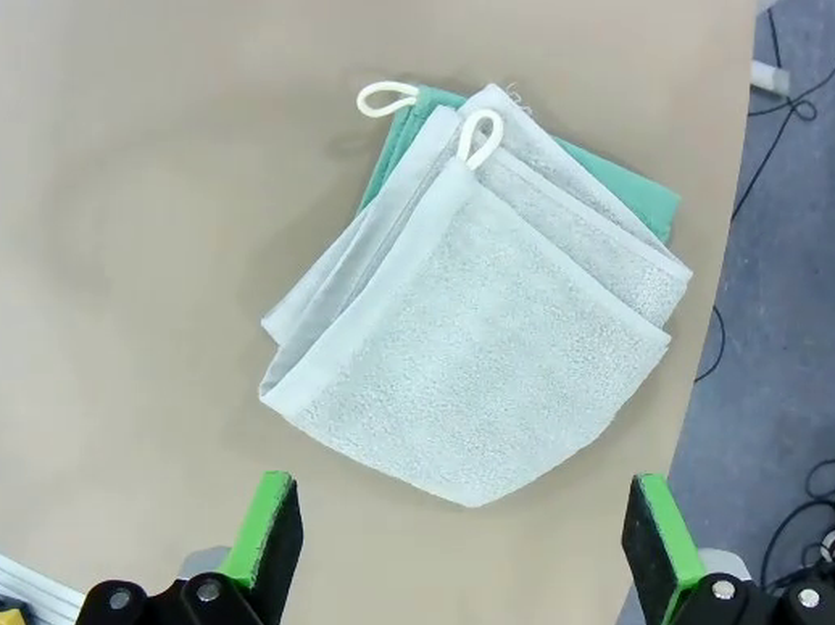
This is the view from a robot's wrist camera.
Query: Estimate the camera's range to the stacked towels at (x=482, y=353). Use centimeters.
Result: 30.3 cm from the camera.
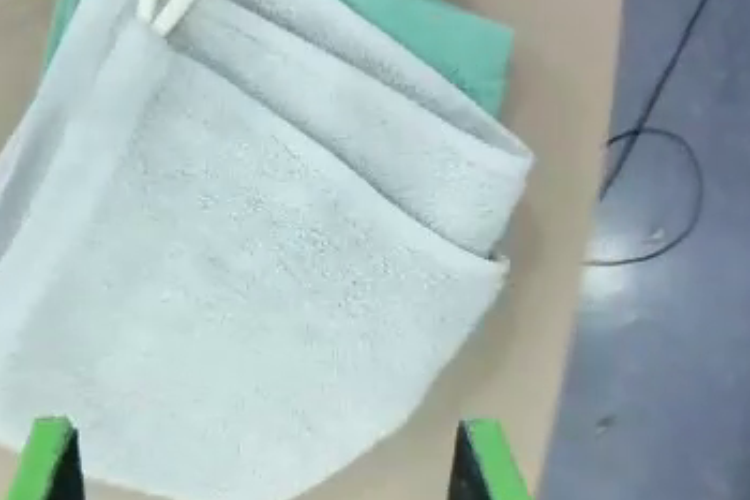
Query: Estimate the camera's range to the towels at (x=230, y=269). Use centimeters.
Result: 26.3 cm from the camera.
